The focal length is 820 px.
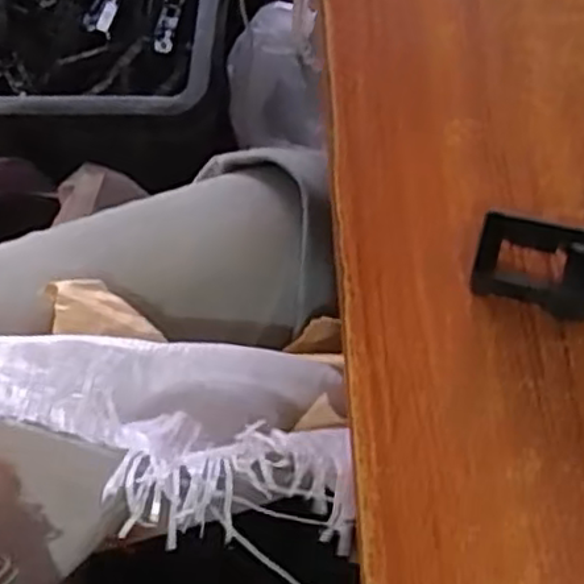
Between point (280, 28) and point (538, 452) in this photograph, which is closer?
point (538, 452)

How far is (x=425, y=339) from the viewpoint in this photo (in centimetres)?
24.1

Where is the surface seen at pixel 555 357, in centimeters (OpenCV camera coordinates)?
(7.7, 1.9, 23.4)

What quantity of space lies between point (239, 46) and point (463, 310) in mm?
571

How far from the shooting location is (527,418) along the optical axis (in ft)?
0.751

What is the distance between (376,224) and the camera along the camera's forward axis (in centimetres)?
25.4

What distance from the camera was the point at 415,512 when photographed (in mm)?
223

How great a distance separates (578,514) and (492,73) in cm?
14.4

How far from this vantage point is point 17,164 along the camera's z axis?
71.4 cm

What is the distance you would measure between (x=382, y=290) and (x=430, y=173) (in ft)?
0.141

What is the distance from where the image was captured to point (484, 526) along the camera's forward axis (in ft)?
0.720

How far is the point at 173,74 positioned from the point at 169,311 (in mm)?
379

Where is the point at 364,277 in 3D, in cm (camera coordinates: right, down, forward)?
(2.2, -0.5, 24.9)

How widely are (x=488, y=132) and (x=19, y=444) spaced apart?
23.3 cm

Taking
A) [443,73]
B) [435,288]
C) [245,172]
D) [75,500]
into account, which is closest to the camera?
[435,288]

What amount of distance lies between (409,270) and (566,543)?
87mm

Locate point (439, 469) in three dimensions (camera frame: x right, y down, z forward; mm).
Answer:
(41, 49, 227)

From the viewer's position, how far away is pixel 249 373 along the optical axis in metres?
0.347

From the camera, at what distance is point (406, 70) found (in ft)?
0.897

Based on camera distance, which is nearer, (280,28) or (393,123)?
(393,123)

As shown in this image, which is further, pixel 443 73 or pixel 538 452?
pixel 443 73

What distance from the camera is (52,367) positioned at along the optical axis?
0.327m

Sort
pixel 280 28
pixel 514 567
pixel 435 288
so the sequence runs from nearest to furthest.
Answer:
pixel 514 567, pixel 435 288, pixel 280 28
